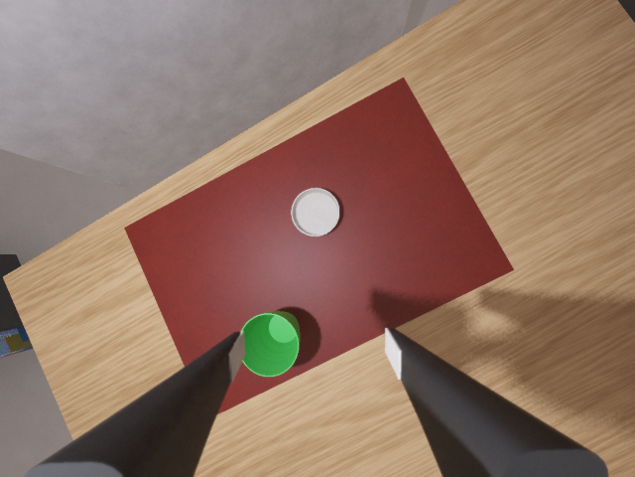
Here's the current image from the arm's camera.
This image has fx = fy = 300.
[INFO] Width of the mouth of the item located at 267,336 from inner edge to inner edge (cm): 7.6
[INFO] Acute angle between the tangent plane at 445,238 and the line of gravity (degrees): 90
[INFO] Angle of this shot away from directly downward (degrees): 7
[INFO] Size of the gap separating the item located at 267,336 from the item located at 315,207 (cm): 11.9
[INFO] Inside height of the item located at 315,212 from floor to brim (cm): 1.8
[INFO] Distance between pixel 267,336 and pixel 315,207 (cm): 21.3
